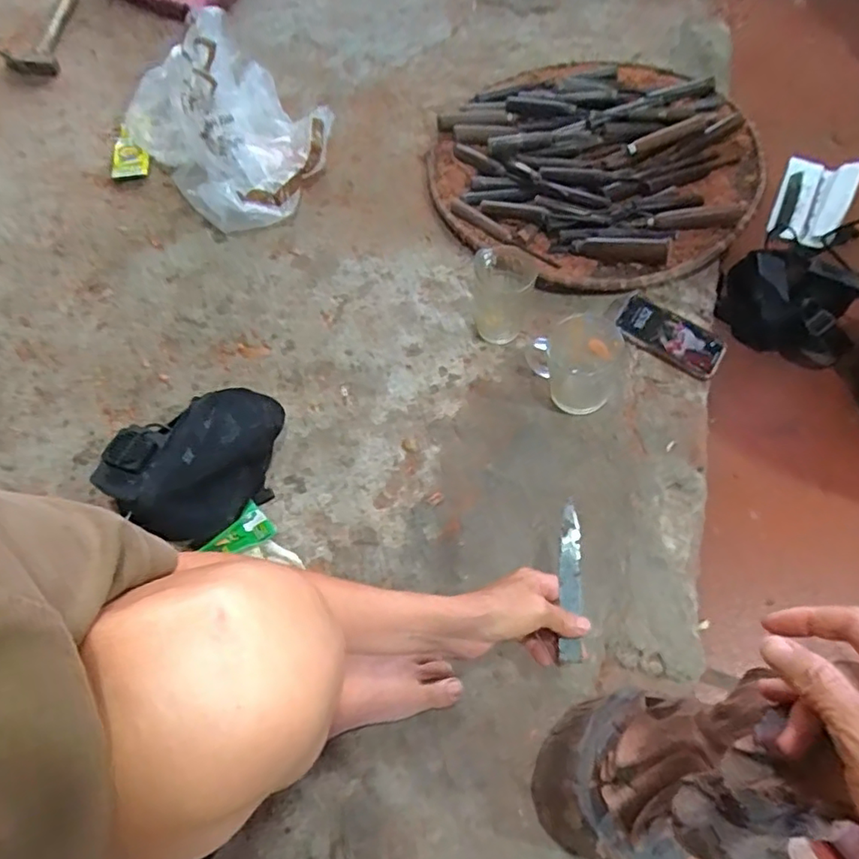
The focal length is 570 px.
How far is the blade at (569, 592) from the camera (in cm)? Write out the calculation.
Edge pixels: (570, 502), (569, 663)
True size ~ 14.7 cm
Size in the image = sqrt((570 - 569)**2 + (663 - 502)**2) = 161 px
Depth = focal length * true size / size in the image = 570 * 14.7 / 161 = 52.0 cm
